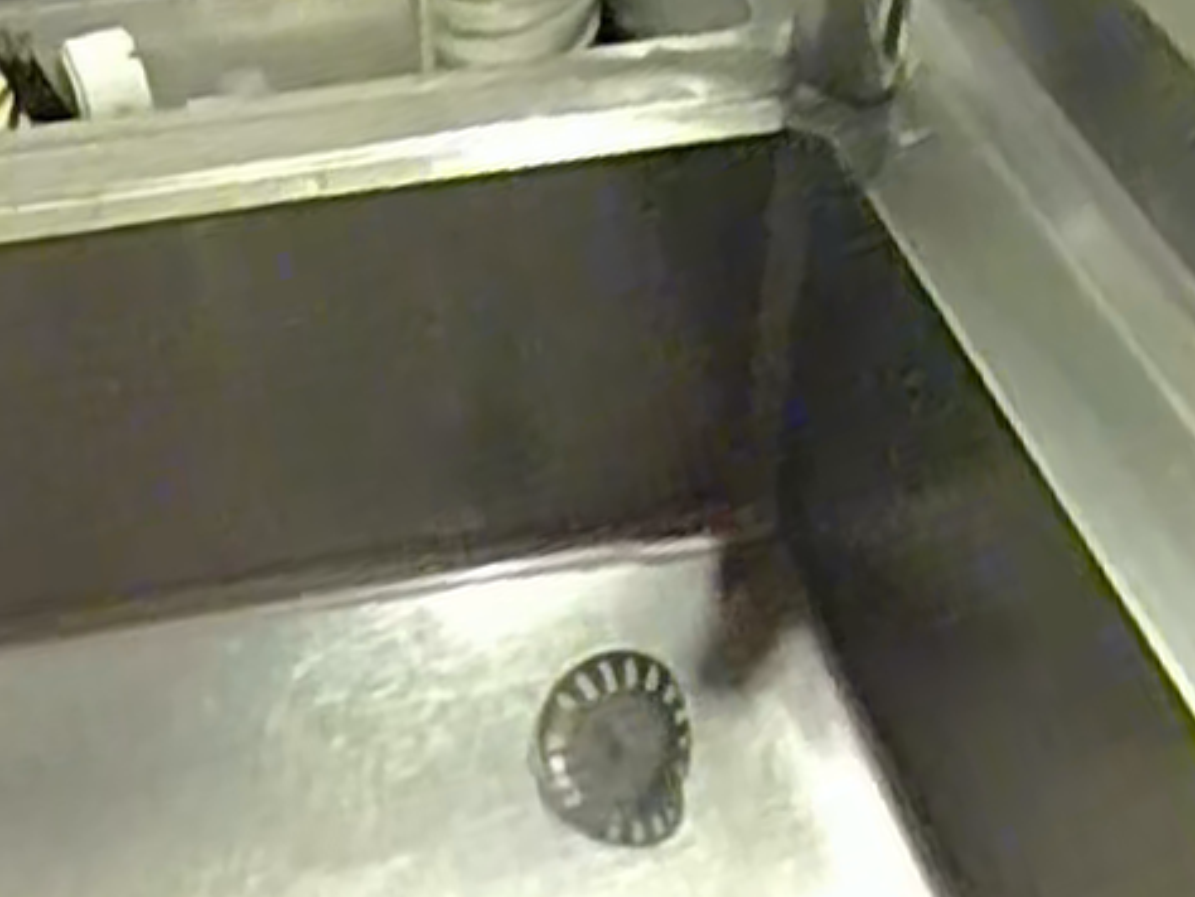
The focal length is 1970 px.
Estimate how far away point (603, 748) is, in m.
0.855
